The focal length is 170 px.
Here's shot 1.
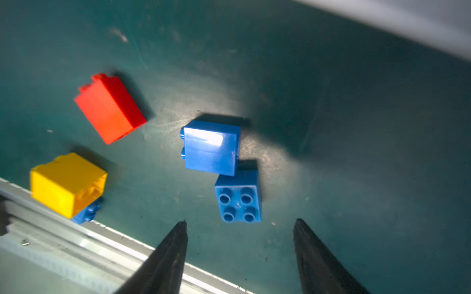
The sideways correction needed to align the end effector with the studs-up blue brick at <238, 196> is 0.003 meters to the right.
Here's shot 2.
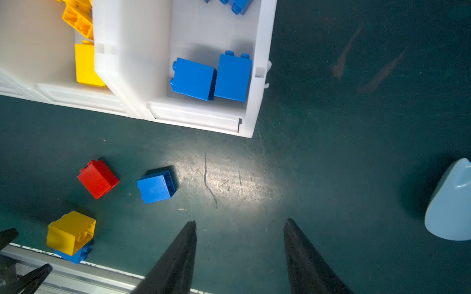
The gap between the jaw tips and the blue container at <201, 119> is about 0.106 meters.
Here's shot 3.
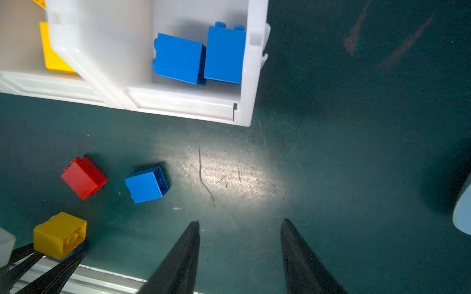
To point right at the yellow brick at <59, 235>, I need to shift 0.216 meters to the left and 0.106 meters down.
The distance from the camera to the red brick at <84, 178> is 0.199 meters.
